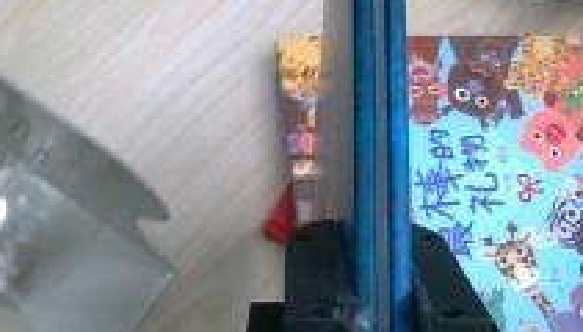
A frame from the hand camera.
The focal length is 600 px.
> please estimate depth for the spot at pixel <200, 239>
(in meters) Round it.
roughly 0.43 m
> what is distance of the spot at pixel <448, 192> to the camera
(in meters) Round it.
roughly 0.43 m
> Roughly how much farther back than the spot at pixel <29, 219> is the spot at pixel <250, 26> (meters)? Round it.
roughly 0.08 m
